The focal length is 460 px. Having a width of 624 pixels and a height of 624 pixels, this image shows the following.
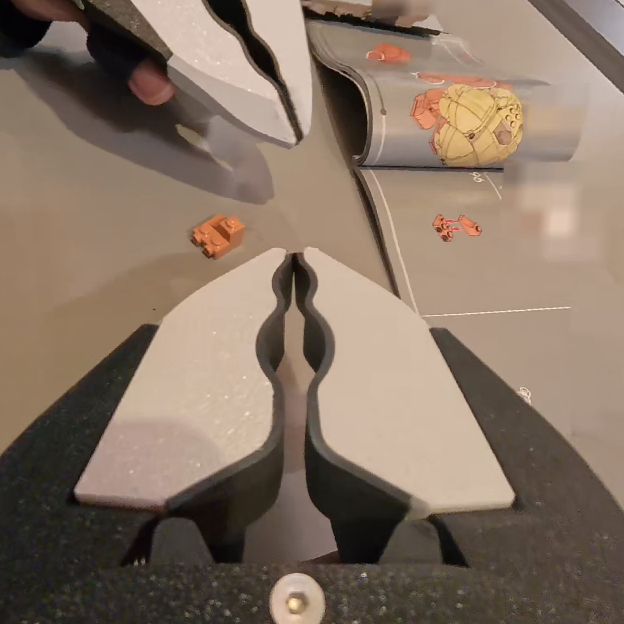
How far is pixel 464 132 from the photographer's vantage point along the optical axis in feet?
0.788

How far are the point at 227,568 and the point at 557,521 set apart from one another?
44mm

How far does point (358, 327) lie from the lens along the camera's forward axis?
9.6cm

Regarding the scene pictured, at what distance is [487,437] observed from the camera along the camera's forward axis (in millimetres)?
76

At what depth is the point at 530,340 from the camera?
0.217m

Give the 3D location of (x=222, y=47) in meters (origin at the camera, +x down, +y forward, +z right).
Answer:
(-0.099, 0.164, -0.034)

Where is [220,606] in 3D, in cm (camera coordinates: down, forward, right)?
(3.1, 5.1, -1.0)

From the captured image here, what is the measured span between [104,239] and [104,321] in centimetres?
4.1

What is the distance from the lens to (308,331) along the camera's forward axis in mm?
105

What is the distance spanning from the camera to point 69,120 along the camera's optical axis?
22.4 centimetres

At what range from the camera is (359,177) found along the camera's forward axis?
9.64 inches

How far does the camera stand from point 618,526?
0.065 metres

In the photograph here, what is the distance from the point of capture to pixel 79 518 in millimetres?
62

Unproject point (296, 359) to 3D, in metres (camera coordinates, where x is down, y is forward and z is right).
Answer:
(0.018, 0.188, -0.007)
